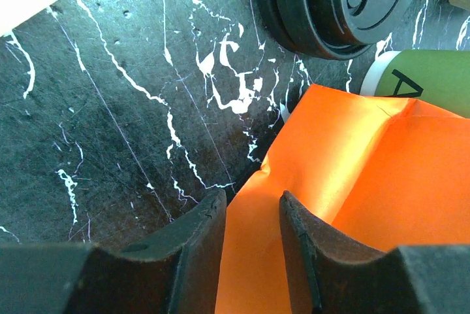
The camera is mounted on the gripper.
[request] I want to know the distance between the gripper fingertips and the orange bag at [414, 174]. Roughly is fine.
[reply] 0.08m
